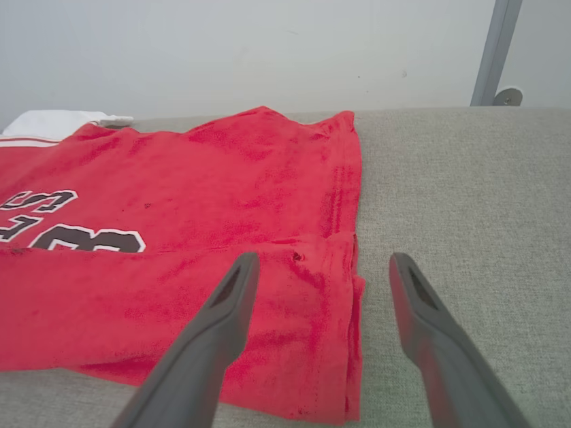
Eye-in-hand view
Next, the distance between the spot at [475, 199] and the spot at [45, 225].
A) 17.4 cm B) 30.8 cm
B) 30.8 cm

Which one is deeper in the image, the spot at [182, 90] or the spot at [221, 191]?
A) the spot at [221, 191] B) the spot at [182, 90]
B) the spot at [182, 90]

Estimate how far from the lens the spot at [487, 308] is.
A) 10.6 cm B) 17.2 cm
B) 17.2 cm

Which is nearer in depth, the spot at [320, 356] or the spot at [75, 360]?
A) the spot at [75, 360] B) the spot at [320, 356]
B) the spot at [320, 356]

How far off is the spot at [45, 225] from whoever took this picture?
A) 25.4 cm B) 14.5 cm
A) 25.4 cm

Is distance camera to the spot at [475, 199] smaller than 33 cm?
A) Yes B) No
A) Yes

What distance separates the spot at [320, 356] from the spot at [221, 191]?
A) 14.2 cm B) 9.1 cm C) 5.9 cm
A) 14.2 cm

